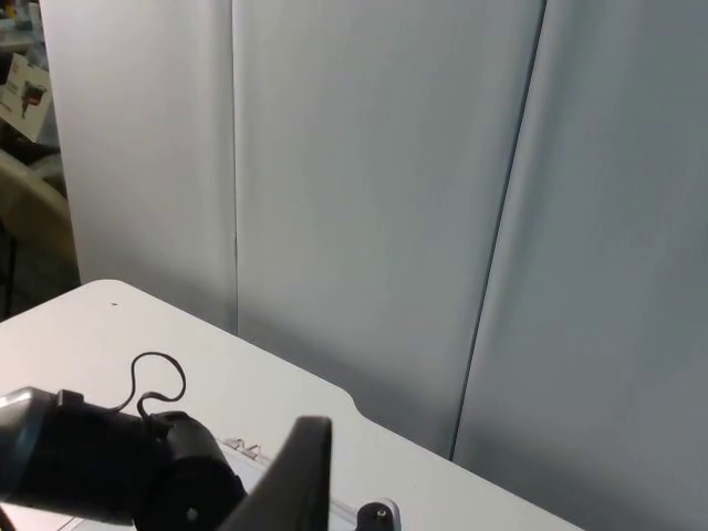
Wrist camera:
the spot at pixel (664, 80) z distance from camera (centimeters):
57.5
the spot at pixel (524, 502) z distance from camera (centimeters):
76.9
the spot at pixel (403, 56) z distance from camera (centimeters):
70.5
the spot at pixel (532, 133) z distance from camera (centimeters):
65.8
the spot at pixel (601, 95) z distance from camera (centimeters):
60.9
the spot at pixel (568, 64) z distance from camera (centimeters):
61.5
the spot at pixel (626, 294) observed depth (centimeters):
66.9
direct distance the spot at pixel (626, 294)–the spot at pixel (524, 502) (centimeters):
26.8
